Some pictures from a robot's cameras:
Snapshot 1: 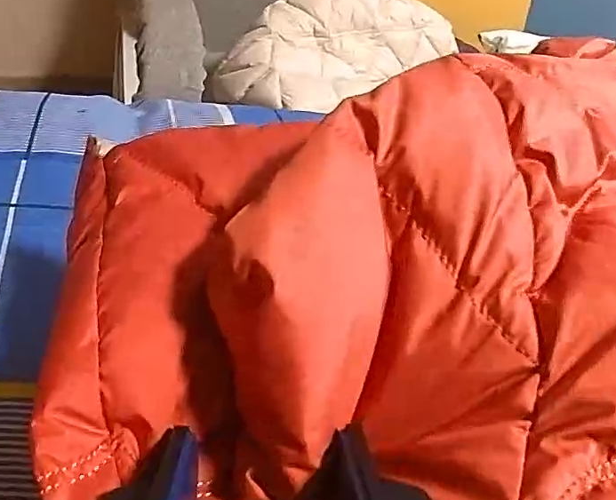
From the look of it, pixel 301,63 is 0.713 metres from the camera.
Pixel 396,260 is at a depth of 0.124 metres.
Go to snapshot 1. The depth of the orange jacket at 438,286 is 0.120 metres.
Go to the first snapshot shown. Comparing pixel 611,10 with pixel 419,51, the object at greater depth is pixel 611,10.
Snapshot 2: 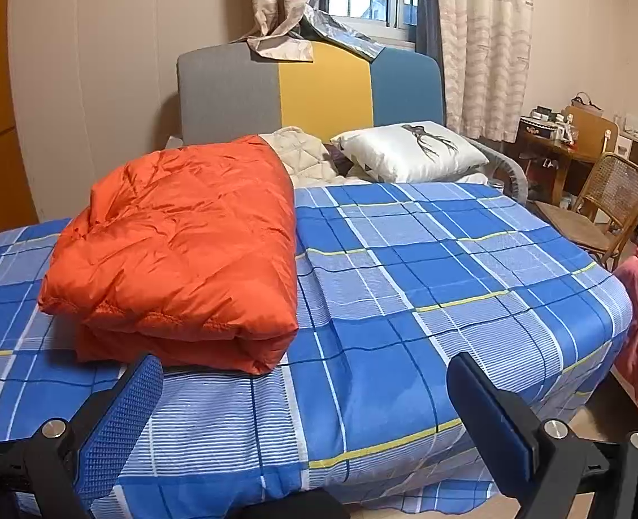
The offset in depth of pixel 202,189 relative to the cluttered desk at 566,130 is -1.324 metres.
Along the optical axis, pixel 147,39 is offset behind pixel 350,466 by 0.911 metres.
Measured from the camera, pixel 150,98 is 1.347 metres away.
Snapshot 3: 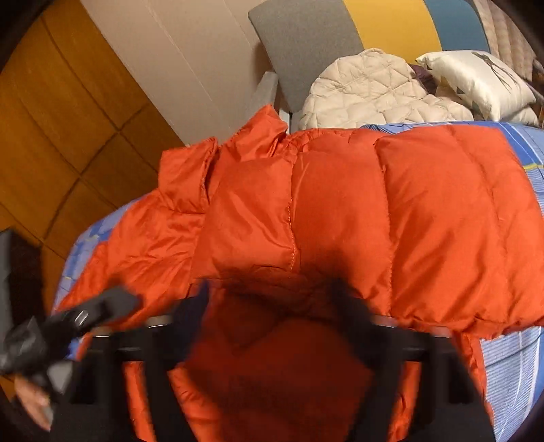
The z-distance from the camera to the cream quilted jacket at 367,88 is 0.488 metres.
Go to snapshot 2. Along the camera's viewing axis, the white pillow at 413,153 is 1.060 metres out.
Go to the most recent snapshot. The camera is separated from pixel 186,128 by 1.341 metres.
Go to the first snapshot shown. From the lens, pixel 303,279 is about 0.109 metres away.
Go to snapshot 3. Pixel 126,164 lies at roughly 0.989 metres from the camera.
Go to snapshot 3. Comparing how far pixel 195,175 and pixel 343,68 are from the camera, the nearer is pixel 195,175.
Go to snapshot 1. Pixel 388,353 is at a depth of 0.115 metres.
